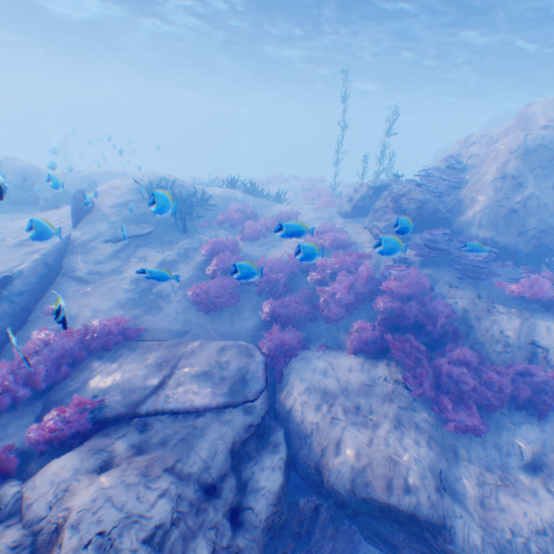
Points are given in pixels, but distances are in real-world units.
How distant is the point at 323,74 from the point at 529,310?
112ft

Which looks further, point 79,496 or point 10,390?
point 10,390

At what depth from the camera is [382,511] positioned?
558 centimetres

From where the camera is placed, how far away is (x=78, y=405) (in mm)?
5760

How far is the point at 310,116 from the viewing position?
7387 centimetres

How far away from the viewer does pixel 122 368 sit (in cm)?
666

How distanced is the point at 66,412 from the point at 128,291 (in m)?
4.17

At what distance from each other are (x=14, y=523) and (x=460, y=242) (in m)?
12.1

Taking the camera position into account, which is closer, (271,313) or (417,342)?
(417,342)

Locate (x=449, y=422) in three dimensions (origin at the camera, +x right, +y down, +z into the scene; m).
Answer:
(3.95, 3.33, 6.96)

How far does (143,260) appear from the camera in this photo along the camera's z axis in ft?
34.1

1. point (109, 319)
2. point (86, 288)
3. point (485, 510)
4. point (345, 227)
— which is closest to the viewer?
point (485, 510)

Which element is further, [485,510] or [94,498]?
[485,510]

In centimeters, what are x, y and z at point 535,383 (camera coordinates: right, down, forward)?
(628, 259, 738)

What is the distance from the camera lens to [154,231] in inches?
464

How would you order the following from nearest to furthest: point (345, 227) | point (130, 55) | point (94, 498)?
point (94, 498) → point (345, 227) → point (130, 55)

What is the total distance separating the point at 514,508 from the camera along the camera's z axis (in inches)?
225

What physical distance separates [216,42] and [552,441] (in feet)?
108

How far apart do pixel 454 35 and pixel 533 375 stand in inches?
911

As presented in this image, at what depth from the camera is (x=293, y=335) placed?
8520 millimetres

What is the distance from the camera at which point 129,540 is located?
4.04 meters

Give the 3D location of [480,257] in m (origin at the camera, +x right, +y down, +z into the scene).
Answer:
(6.14, -0.57, 9.29)

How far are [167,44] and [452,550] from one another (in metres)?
37.4
